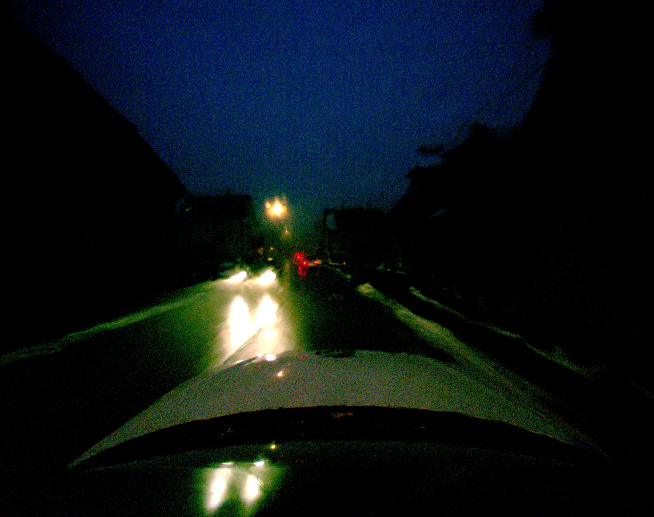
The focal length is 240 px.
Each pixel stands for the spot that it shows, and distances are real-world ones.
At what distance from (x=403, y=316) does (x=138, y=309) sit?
7327 mm

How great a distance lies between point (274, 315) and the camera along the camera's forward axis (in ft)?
21.5

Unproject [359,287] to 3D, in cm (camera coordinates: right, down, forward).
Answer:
(129, 135, 1117)

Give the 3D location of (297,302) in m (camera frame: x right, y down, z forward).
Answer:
(-1.15, 1.53, 8.34)

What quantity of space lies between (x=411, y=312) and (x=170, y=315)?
6.52 metres

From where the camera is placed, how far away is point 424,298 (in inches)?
358

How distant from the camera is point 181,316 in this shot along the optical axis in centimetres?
649

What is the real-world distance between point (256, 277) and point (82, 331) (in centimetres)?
721

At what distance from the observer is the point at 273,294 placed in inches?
403

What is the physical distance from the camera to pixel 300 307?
760 centimetres

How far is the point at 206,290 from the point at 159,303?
3.09 m

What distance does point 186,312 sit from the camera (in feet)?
23.0

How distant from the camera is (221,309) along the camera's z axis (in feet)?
23.9

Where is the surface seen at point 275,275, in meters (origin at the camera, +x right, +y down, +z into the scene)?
(-2.86, 0.90, 12.41)

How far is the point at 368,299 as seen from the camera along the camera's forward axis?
8.90 meters

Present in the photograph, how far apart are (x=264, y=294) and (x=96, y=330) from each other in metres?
5.46

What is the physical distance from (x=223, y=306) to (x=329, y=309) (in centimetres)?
339

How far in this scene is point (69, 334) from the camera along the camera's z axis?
4804 millimetres
